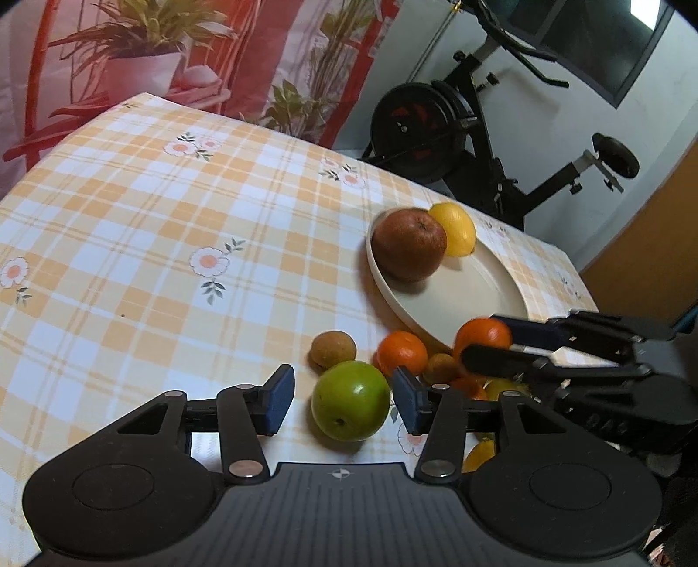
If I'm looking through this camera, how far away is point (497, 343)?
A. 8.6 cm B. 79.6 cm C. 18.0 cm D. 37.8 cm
C
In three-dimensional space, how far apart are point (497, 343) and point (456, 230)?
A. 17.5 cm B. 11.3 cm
A
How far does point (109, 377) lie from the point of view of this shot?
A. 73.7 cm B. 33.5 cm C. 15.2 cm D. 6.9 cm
C
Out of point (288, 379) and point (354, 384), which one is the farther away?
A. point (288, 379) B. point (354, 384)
B
